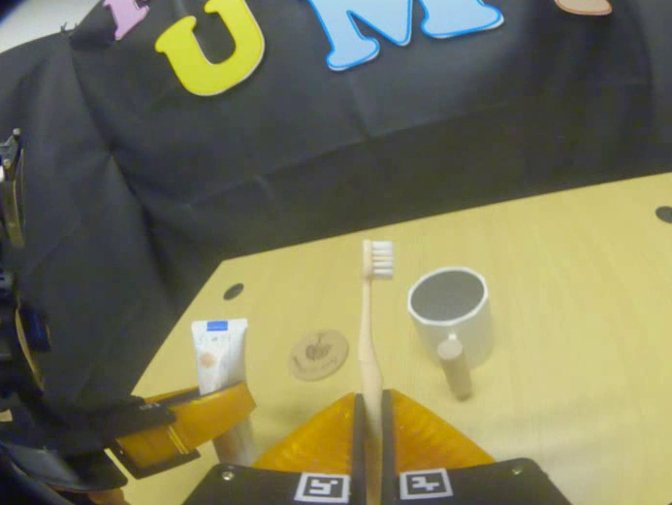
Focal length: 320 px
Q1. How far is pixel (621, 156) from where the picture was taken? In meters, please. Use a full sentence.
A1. From where the picture was taken, pixel (621, 156) is about 0.405 meters away.

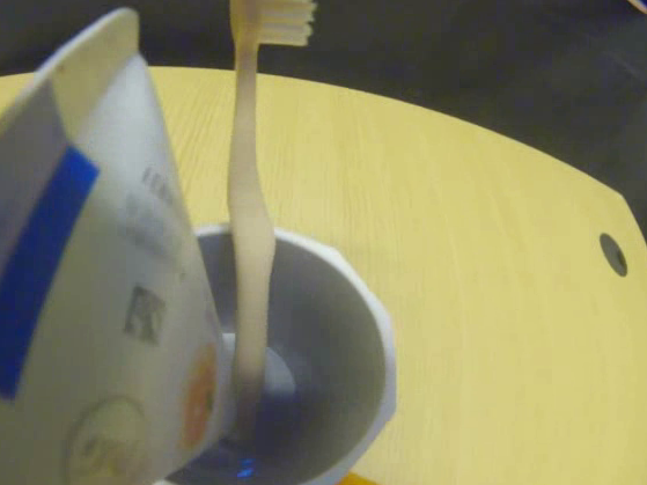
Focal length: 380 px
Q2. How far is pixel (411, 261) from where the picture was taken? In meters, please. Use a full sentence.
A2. From where the picture was taken, pixel (411, 261) is about 0.242 meters away.

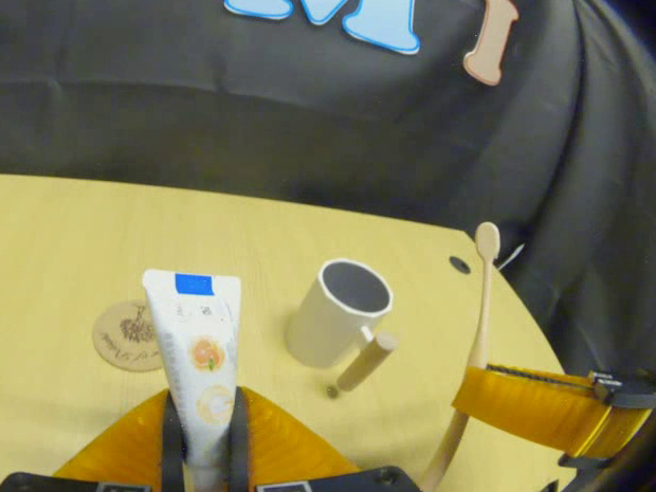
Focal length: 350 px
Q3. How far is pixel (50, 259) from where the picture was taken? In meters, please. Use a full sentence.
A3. From where the picture was taken, pixel (50, 259) is about 0.319 meters away.

